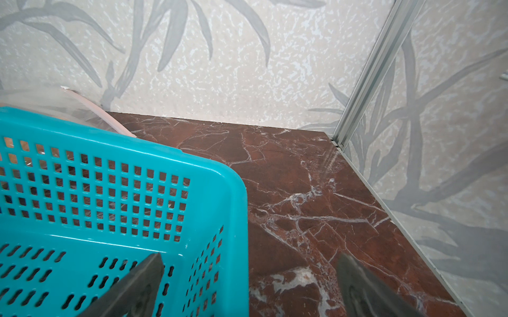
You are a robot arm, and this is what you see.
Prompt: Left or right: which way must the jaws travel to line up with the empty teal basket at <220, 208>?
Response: left

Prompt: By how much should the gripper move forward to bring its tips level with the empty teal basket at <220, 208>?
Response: 5.6 cm

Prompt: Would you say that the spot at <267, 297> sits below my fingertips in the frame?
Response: yes

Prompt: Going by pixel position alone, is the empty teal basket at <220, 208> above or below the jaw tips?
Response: above

